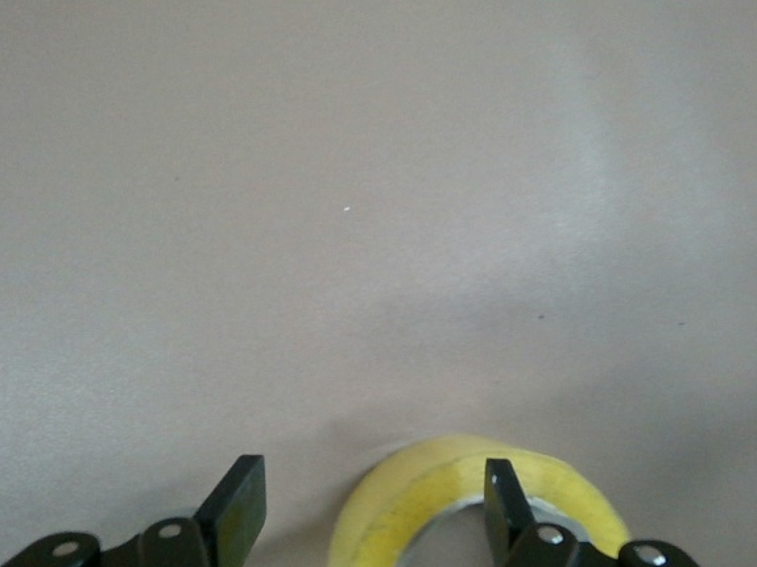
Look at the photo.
Sideways move to line up with the tape seen at (433, 476), please. Round it.
Answer:
2 centimetres right
